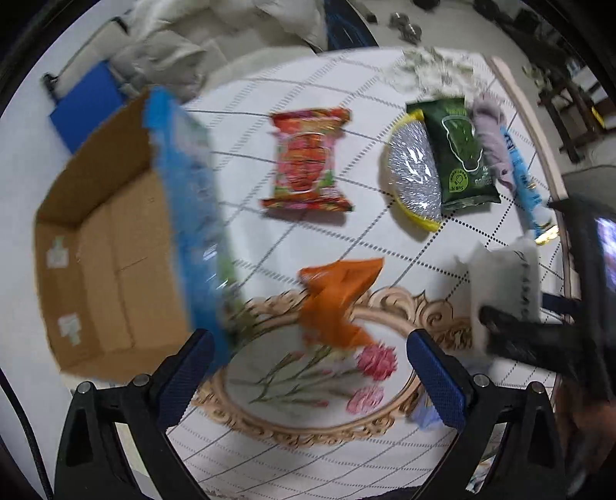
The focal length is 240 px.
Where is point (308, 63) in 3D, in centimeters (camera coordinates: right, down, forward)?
(-0.1, -25.1, 22.3)

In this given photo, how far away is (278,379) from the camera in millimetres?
243

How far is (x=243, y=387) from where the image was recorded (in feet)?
0.817

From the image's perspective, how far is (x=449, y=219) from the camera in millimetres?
215

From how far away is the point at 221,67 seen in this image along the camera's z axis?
0.534 meters

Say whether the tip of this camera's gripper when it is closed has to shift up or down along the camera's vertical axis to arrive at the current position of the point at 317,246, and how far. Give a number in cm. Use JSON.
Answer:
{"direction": "up", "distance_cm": 4.9}

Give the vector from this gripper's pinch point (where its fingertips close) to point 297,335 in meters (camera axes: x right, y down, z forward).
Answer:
(-0.012, 0.044, 0.108)

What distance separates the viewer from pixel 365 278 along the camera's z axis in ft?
0.716

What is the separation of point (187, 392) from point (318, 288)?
0.158 meters

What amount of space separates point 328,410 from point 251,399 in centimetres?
9.4

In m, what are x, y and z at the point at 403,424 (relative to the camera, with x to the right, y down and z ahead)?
(0.120, 0.208, 0.228)

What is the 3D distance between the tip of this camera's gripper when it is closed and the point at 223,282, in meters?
0.112

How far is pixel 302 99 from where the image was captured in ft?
0.744

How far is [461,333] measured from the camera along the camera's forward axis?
0.714 feet

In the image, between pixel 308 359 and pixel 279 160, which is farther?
pixel 308 359

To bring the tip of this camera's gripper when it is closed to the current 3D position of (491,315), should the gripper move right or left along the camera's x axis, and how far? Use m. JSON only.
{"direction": "right", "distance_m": 0.144}

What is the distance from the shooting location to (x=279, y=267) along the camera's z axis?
0.237m

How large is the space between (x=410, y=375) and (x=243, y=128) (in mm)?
340

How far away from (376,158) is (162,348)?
1.132ft

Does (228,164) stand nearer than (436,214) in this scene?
No

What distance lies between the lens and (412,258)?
0.728 ft

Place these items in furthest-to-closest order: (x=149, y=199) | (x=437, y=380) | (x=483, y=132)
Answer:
(x=149, y=199), (x=483, y=132), (x=437, y=380)

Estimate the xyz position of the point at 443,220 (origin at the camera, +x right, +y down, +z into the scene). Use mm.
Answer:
(140, -42, 216)

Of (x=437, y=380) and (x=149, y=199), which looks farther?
(x=149, y=199)

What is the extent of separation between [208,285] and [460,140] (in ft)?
0.870

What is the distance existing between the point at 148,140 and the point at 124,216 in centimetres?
12.9

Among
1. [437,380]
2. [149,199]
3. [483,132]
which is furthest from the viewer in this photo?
[149,199]
